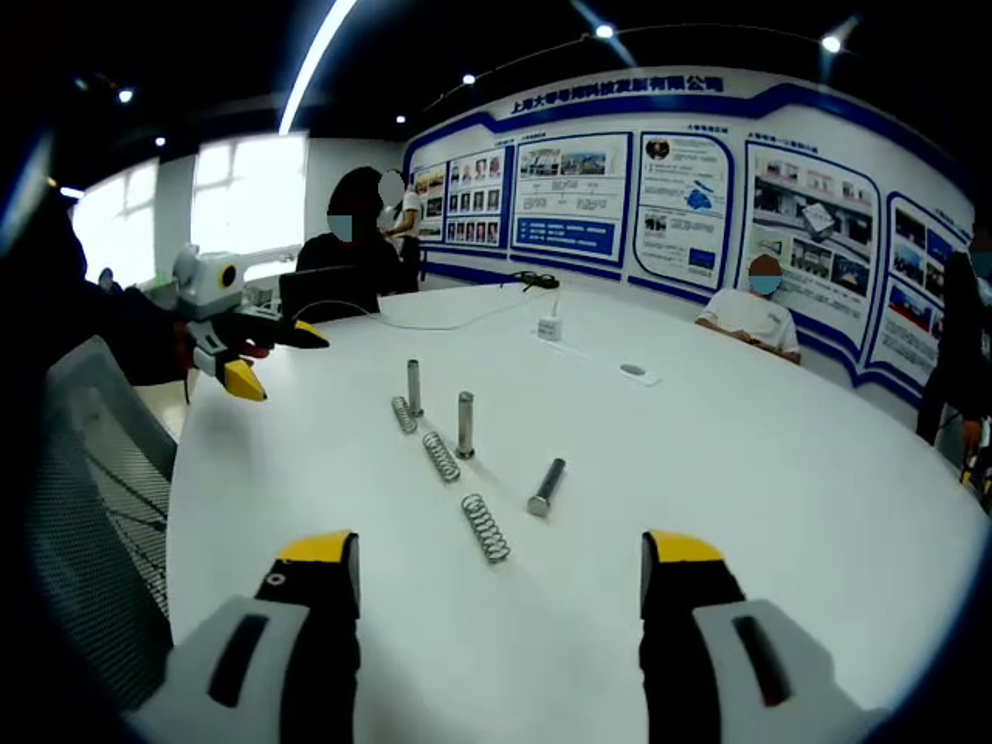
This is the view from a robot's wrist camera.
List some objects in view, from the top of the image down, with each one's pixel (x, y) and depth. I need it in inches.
black cable: [530, 279], 44.7 in
white power adapter: [549, 327], 22.0 in
silver metal pin: [465, 399], 9.8 in
silver metal pin: [414, 405], 12.7 in
metal spring: [400, 408], 12.6 in
metal spring: [440, 456], 10.3 in
silver metal pin: [538, 504], 8.3 in
metal spring: [487, 532], 7.7 in

